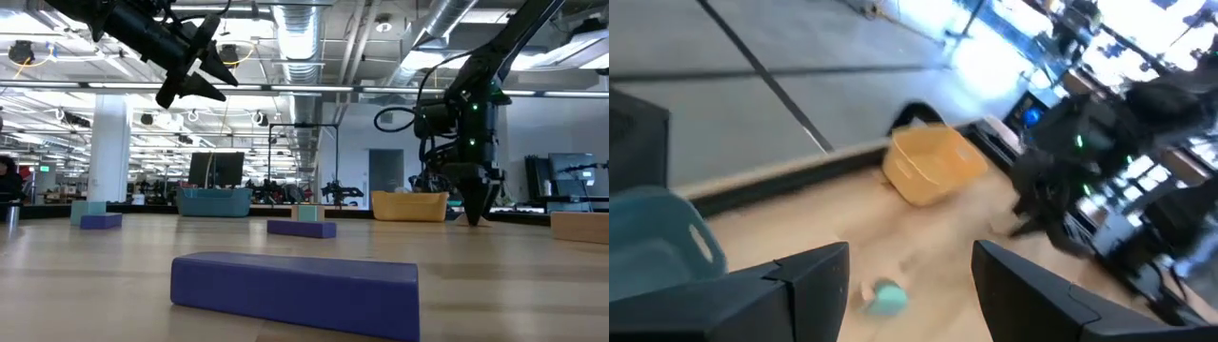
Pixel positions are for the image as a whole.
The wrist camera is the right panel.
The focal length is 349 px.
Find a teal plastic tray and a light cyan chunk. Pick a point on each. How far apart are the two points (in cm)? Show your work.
Teal plastic tray: pixel (624, 242), depth ≈ 28.3 cm
Light cyan chunk: pixel (886, 297), depth ≈ 33.9 cm
Difference across the image ≈ 22.5 cm
Depth difference = 33.9 − 28.3 = 5.6 cm
Distance = √(difference across the image² + depth difference²) = √(22.5² + 5.6²) = 23.2 cm
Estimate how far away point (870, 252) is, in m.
0.407
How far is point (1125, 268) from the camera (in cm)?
59.1
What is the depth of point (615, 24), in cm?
175.6
